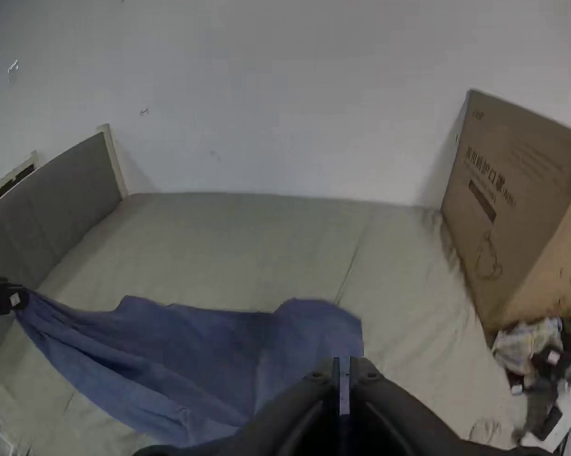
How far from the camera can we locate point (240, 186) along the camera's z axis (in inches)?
43.59

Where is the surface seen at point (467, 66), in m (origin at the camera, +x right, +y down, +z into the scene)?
(0.552, -0.561, 0.617)

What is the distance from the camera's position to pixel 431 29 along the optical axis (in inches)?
23.32

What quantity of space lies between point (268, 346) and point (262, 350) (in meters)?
0.015

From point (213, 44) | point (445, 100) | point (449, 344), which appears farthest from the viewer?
point (213, 44)

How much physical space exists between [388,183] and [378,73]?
412mm

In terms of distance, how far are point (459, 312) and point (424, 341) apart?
14.2cm

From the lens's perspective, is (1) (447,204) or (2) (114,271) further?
(1) (447,204)

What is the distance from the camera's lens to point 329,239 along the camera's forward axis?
31.66 inches

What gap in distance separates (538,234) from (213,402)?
0.693 m

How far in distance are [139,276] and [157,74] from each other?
779 millimetres

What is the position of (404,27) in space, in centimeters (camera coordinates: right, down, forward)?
(32.6, -64.9, 61.9)

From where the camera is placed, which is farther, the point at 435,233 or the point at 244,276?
the point at 435,233

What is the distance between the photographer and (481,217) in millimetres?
580

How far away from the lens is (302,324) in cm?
53.9

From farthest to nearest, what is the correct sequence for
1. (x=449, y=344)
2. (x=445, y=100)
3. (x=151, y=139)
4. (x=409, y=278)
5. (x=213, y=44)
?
(x=151, y=139), (x=213, y=44), (x=445, y=100), (x=409, y=278), (x=449, y=344)

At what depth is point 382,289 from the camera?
611 millimetres

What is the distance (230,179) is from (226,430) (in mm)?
922

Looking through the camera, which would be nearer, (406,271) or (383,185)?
(406,271)

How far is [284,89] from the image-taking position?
0.843 m

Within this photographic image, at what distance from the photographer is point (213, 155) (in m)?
1.054

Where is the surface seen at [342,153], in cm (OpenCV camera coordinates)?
(19.8, -27.5, 92.2)

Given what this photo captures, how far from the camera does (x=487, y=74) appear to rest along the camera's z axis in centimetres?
60.4
